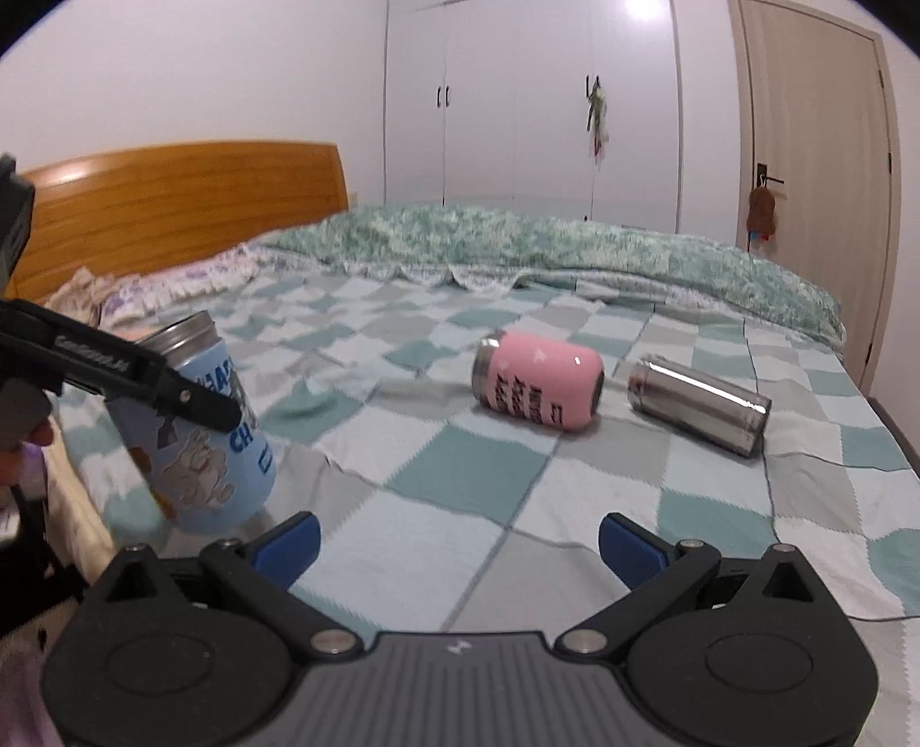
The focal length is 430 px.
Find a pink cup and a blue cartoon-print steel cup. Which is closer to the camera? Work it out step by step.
Pink cup: pixel (541, 380), depth ≈ 37.5 cm
Blue cartoon-print steel cup: pixel (209, 481), depth ≈ 19.0 cm
Compare the depths: 19.0 < 37.5
Answer: blue cartoon-print steel cup
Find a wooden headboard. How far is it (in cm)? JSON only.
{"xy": [154, 208], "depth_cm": 112.5}
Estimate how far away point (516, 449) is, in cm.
36.3
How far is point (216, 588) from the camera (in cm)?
7.5
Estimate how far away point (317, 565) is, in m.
0.24
